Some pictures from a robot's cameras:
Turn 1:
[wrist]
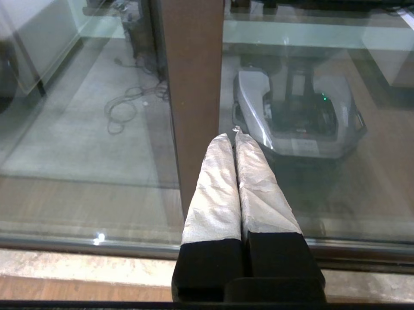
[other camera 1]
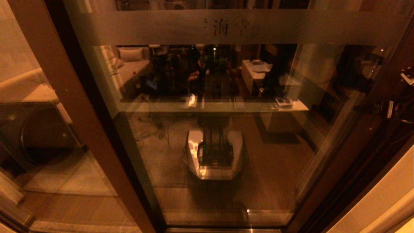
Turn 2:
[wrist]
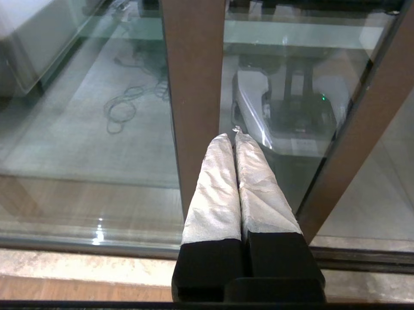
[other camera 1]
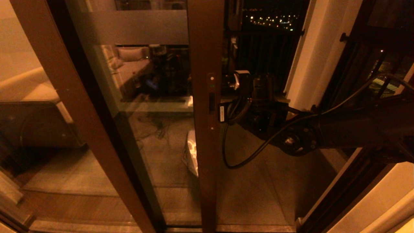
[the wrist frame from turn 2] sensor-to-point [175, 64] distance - 10 inches
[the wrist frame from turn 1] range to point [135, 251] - 29 inches
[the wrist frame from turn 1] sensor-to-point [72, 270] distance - 28 inches
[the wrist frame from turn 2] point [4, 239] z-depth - 29 inches
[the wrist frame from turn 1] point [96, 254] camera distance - 29 inches
